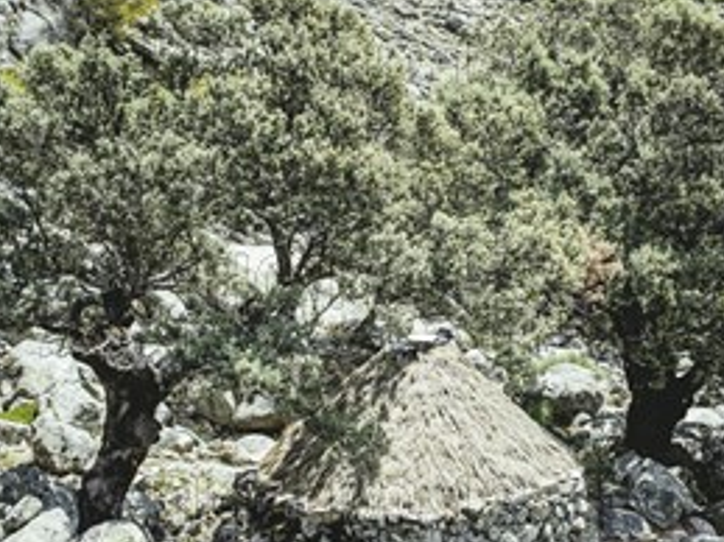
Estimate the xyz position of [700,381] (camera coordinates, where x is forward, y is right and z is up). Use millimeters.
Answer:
(18233, 6494, -2119)

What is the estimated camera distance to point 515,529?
13.9 m

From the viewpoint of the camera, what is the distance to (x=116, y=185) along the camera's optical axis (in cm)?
1397

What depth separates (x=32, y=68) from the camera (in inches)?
594

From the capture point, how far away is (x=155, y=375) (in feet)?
47.0

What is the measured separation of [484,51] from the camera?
2397 cm

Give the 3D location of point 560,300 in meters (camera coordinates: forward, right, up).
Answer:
(17.41, 3.59, -0.54)

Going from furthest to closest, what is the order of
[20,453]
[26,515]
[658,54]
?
[658,54]
[20,453]
[26,515]

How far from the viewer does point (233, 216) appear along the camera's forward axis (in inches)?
600

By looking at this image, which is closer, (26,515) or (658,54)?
(26,515)

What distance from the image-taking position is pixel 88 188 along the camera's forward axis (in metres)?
13.9

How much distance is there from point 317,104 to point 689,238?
752 centimetres

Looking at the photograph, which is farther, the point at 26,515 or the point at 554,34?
the point at 554,34

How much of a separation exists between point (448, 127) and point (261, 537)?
7956 mm

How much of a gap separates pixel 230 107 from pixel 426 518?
6644mm

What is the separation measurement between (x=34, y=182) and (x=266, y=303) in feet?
12.5

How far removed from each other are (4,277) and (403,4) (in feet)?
105

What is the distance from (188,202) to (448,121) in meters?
6.53

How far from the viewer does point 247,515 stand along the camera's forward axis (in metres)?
14.5

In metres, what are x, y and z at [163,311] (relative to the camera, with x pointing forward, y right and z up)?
(14.65, -2.93, -0.63)

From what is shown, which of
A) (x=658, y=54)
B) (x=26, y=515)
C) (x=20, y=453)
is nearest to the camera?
(x=26, y=515)

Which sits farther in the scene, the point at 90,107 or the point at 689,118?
the point at 689,118

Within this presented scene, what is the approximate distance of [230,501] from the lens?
15.2 meters
